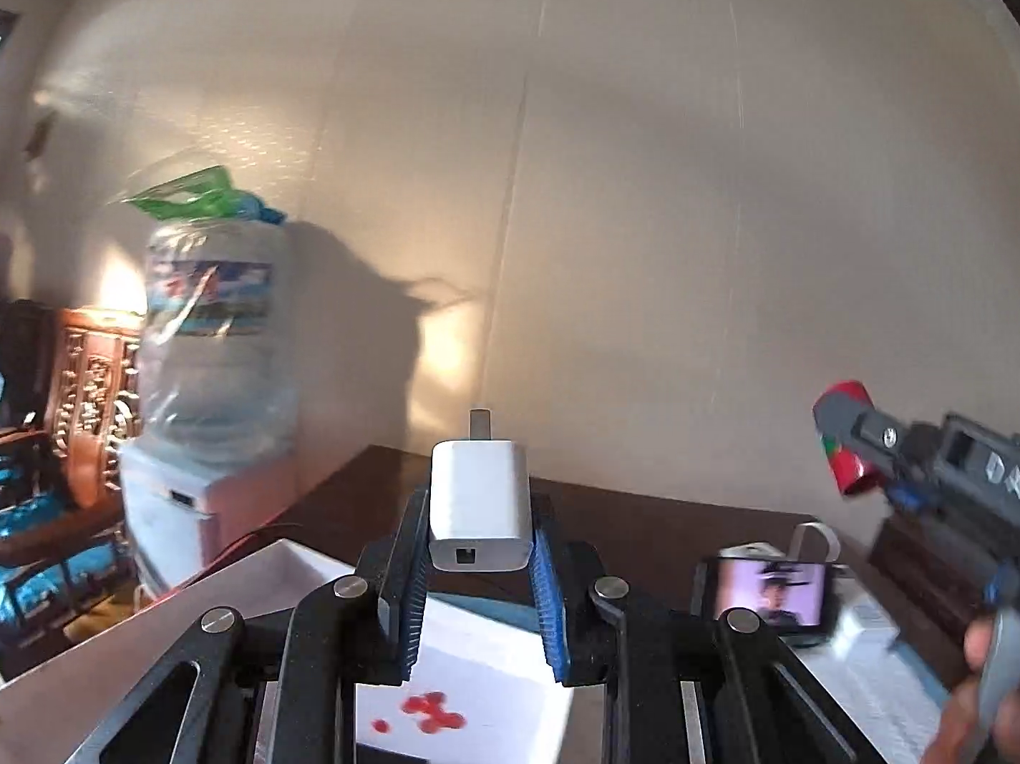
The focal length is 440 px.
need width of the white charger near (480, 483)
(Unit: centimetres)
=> Looks like 2.3 cm.
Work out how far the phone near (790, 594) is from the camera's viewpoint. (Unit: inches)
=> It's 11.7 in away.
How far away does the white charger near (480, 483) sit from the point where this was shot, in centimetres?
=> That's 10.3 cm.
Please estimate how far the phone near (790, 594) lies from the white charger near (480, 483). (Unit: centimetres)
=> It comes to 37.6 cm.
